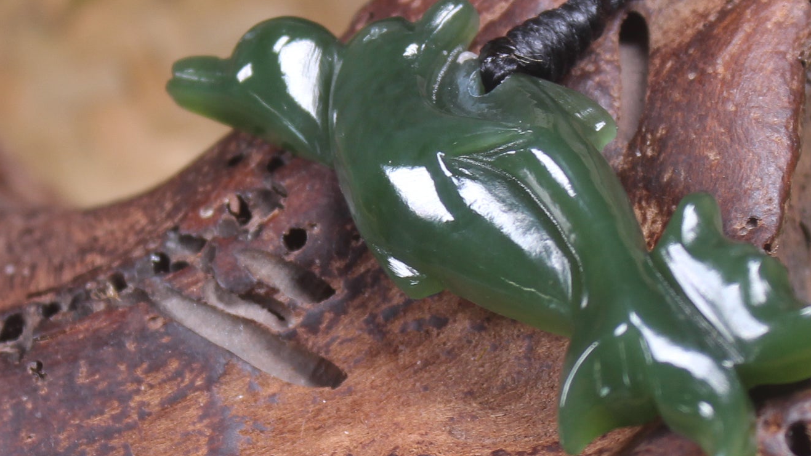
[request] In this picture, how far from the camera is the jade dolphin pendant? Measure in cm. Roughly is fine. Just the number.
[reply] 10
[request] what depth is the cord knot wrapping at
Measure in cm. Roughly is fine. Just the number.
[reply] 11
